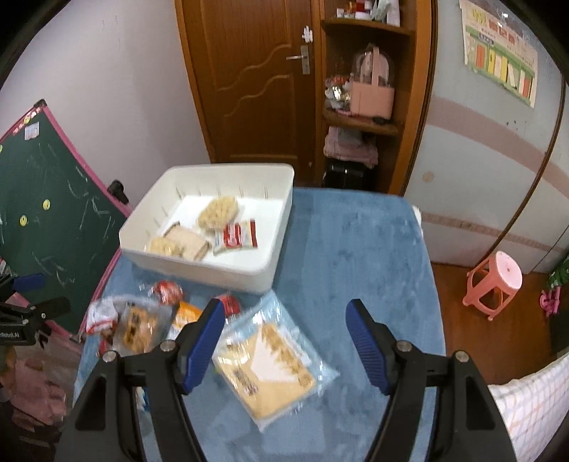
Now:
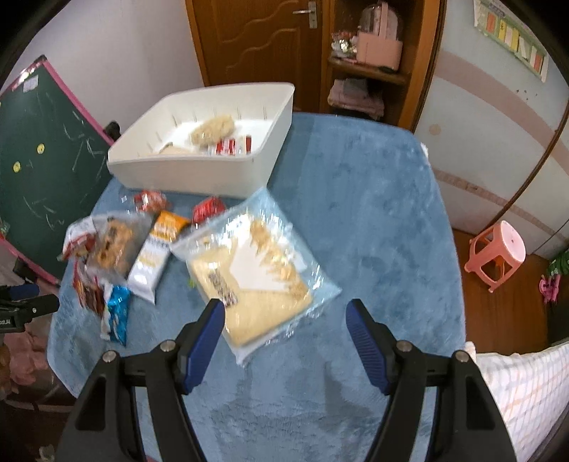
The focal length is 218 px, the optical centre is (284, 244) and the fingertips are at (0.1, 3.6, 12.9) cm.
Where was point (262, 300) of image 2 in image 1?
[278, 388]
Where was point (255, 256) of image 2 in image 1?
[270, 355]
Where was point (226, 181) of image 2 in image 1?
[238, 280]
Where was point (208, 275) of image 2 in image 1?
[233, 371]
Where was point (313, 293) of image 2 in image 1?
[317, 379]
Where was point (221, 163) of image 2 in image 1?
[234, 273]
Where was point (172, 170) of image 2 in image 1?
[187, 268]
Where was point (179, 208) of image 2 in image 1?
[195, 298]
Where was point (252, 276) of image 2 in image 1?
[268, 371]
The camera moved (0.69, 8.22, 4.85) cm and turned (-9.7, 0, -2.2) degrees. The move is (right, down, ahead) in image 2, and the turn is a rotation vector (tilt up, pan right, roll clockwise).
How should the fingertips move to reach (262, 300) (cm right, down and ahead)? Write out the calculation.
In image 1: (278, 388)
Lens distortion: too large to triangulate
Depth by eye ≈ 20.3 cm
Right of the camera ≈ -2.1 cm
Down from the camera ≈ 5.4 cm
From the fingertips = (right, down, depth) − fingertips = (-2.1, 5.4, 20.3) − (0.1, 3.6, 12.9) = (-2.2, 1.8, 7.4) cm
Between the fingers? no
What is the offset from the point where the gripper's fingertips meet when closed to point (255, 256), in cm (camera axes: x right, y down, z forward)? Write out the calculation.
In image 1: (270, 355)
Lens distortion: too large to triangulate
Depth by eye ≈ 21.5 cm
Right of the camera = (x − centre x) × depth ÷ focal length = (255 − 284) × 21.5 ÷ 218 = -2.9 cm
Down from the camera = (y − centre y) × depth ÷ focal length = (256 − 244) × 21.5 ÷ 218 = 1.2 cm
From the fingertips = (right, down, depth) − fingertips = (-2.9, 1.2, 21.5) − (0.1, 3.6, 12.9) = (-3.0, -2.4, 8.6) cm
Between the fingers? no
